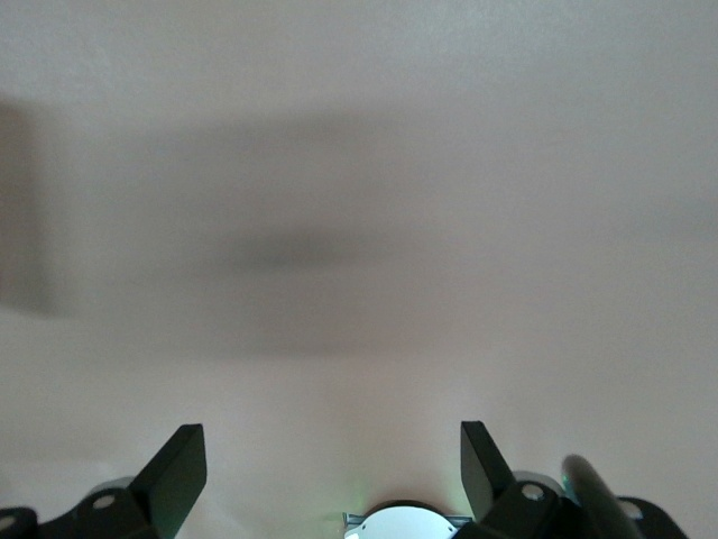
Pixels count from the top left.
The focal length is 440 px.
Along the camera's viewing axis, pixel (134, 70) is 0.400 meters out.
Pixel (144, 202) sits 0.457 meters from the camera.
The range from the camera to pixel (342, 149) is 0.415 meters.
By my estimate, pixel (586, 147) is 0.395 meters from the camera.
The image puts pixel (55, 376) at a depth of 0.577 meters.
